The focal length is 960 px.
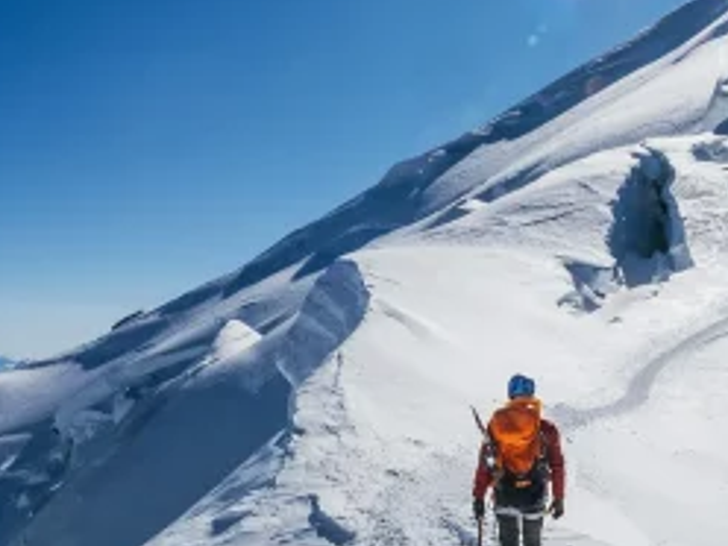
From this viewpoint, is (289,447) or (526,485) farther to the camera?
(289,447)

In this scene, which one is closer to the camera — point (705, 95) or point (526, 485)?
point (526, 485)

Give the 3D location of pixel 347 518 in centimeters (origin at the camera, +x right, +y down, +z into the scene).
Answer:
(-20, 296, 1168)

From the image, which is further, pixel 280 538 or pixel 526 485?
pixel 280 538

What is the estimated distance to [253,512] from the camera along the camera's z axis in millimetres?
12653

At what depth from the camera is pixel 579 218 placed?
35.4m

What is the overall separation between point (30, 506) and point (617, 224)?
45.2 m

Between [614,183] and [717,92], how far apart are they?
14716mm

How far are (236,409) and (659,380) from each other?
15.1 meters

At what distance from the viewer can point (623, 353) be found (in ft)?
73.2

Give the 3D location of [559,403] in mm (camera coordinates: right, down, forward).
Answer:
(3682, 2476, 18391)

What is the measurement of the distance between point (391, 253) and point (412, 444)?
1635 cm

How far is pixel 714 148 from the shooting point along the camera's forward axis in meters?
40.4

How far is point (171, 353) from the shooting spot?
72.0 meters

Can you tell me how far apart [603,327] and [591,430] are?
8.52 m

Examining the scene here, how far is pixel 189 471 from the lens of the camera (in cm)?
3022

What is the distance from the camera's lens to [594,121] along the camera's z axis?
73363 millimetres

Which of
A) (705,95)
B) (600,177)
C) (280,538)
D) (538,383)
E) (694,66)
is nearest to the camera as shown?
(280,538)

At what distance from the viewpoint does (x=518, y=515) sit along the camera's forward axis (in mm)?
8817

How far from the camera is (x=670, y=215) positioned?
34755 mm

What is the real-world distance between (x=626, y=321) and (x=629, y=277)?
6428 millimetres

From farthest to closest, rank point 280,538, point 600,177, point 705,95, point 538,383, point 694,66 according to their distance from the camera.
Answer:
point 694,66 > point 705,95 > point 600,177 > point 538,383 > point 280,538

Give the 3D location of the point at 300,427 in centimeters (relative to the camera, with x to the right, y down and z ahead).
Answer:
(-104, 251, 1570)
